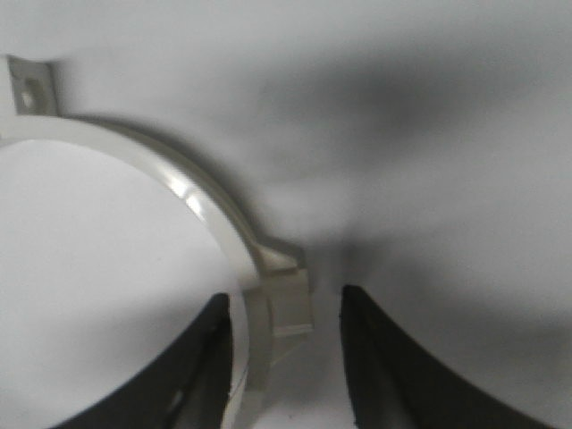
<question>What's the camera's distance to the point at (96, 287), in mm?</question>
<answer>around 137mm</answer>
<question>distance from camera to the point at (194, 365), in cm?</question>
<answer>around 7.9cm</answer>
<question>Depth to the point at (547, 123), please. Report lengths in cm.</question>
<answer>around 12.8cm</answer>
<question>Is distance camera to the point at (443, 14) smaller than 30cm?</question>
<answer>yep</answer>
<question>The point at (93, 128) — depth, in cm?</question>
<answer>around 11.5cm</answer>
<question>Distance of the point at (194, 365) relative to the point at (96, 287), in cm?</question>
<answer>around 7.2cm</answer>
